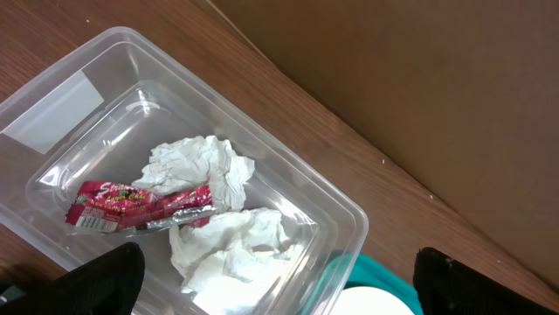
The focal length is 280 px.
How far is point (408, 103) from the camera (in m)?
0.338
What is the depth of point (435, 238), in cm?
42.5
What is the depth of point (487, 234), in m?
0.445
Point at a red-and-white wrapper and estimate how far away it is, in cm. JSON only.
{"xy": [115, 206], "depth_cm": 28.8}
